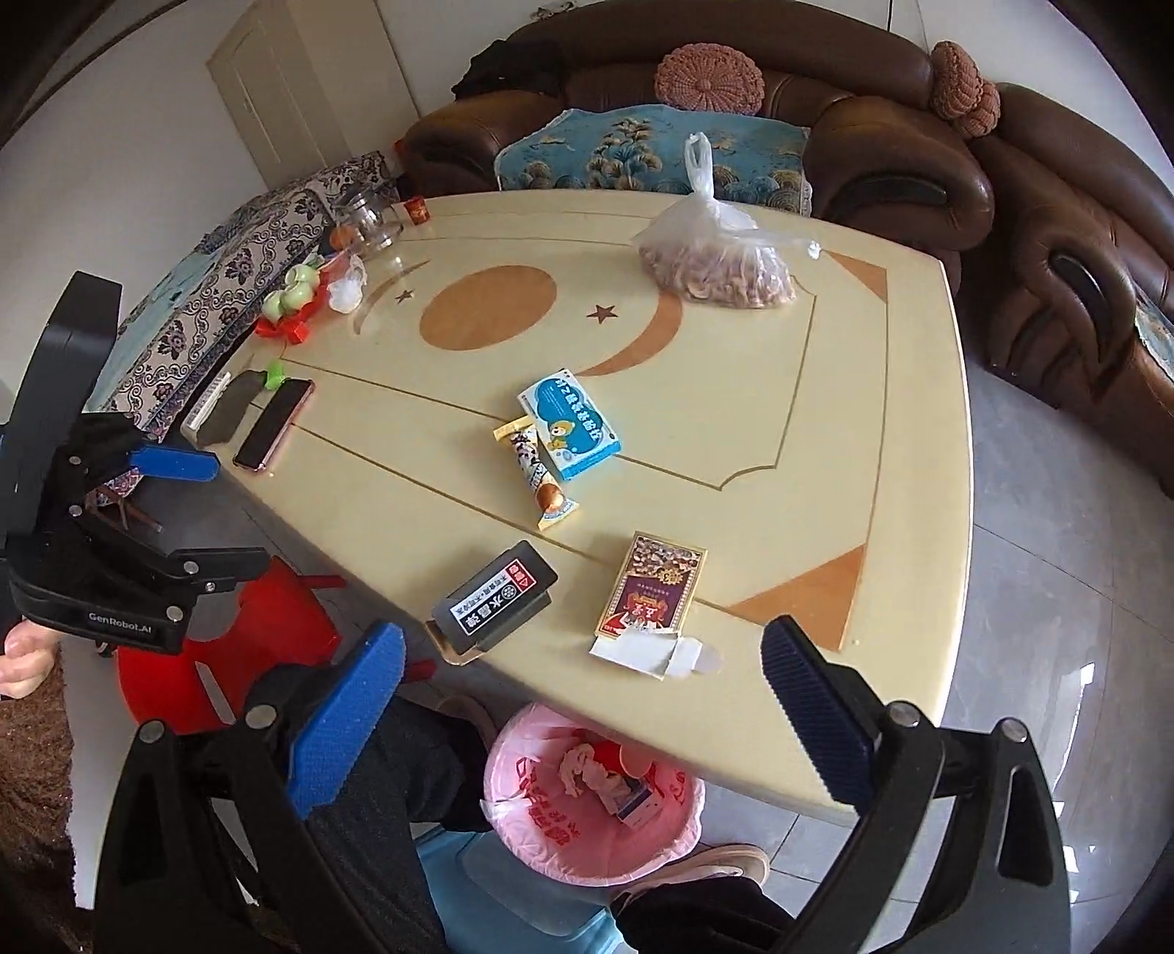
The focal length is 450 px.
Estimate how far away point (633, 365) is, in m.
0.472
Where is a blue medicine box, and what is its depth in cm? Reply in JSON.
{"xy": [569, 425], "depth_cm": 41.9}
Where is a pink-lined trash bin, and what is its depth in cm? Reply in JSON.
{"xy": [588, 808], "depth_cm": 58.5}
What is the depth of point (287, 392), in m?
0.572
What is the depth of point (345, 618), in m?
0.918
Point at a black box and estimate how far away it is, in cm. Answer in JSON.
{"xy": [494, 606], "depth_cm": 33.9}
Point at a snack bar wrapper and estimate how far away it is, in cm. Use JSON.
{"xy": [540, 480], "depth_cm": 38.6}
